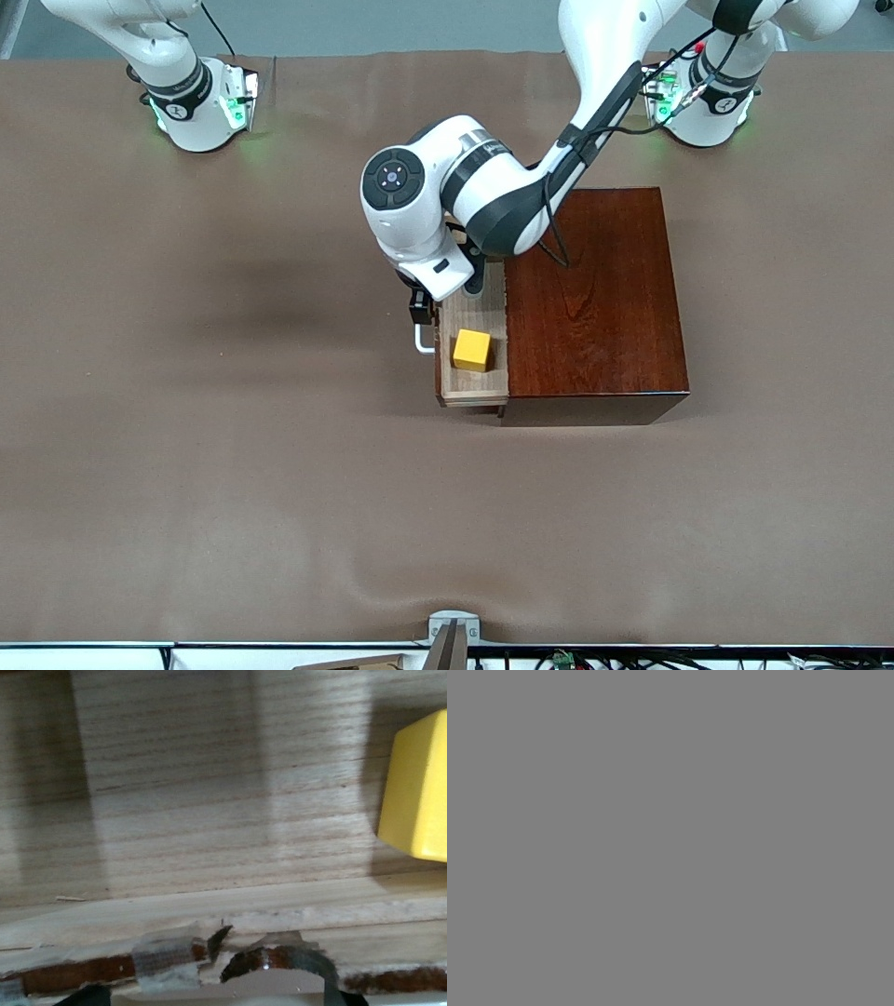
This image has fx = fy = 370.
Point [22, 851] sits 19.5 centimetres from the camera.
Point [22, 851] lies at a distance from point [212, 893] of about 10.3 centimetres.
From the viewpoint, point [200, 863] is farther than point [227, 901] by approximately 2.8 centimetres.
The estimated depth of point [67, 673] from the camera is 18.0 centimetres.
